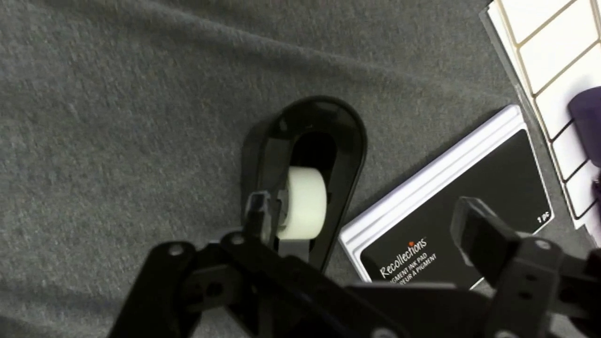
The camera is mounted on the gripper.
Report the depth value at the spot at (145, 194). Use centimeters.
From the lens, the spot at (145, 194) is about 21.8 centimeters away.
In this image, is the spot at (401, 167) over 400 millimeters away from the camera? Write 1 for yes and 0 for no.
0
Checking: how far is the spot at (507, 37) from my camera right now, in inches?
Measured from the camera, the spot at (507, 37) is 11.5 inches away.
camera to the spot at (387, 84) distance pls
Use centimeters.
The estimated depth of the spot at (387, 84) from the camera is 26.4 centimeters.
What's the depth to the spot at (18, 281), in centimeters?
Relative to the camera, the spot at (18, 281) sits at a depth of 20.3 centimeters.
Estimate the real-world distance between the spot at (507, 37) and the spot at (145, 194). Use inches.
A straight line from the spot at (507, 37) to the spot at (145, 194) would be 12.2 inches long.
